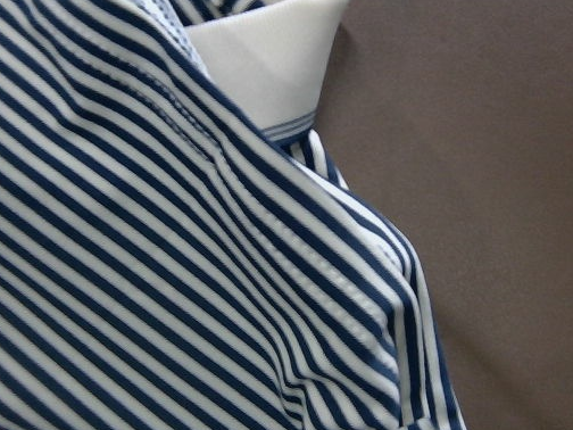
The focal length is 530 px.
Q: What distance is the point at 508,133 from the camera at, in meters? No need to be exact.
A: 0.16 m
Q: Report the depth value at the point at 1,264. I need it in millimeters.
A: 149 mm
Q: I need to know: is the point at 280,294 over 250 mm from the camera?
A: No
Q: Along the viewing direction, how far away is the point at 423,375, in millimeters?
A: 144 mm
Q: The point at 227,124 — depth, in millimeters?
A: 139 mm
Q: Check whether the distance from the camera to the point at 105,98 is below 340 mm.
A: Yes
